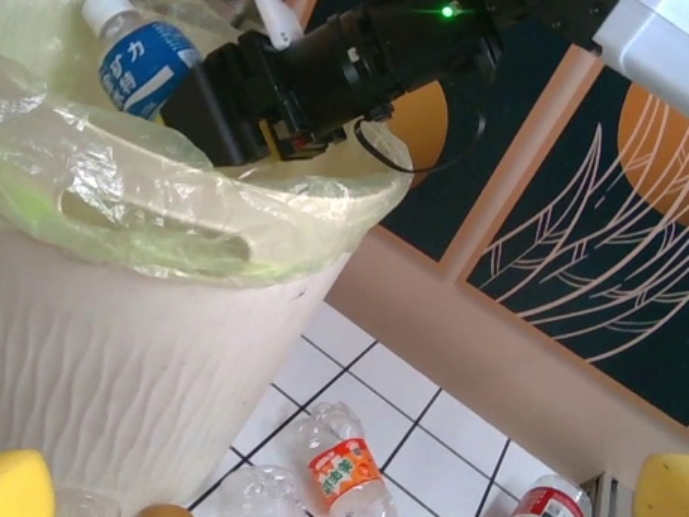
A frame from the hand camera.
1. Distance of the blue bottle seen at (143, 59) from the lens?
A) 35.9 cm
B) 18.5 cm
A)
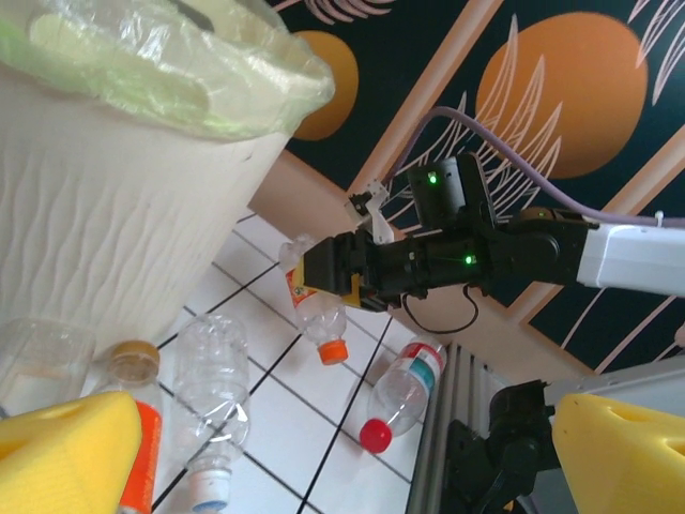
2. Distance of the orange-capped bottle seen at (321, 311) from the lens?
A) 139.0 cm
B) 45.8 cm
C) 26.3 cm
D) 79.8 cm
B)
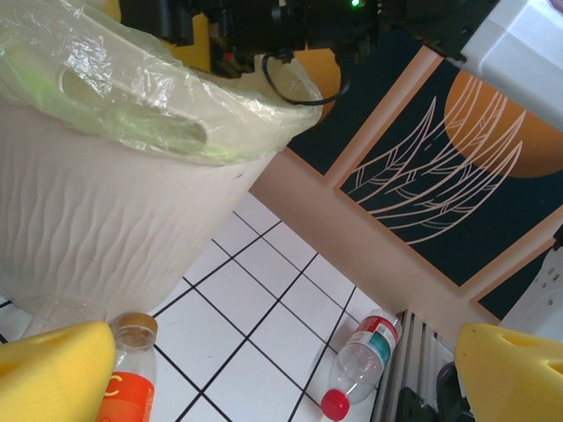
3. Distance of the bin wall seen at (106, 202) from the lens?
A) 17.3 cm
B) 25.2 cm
B)
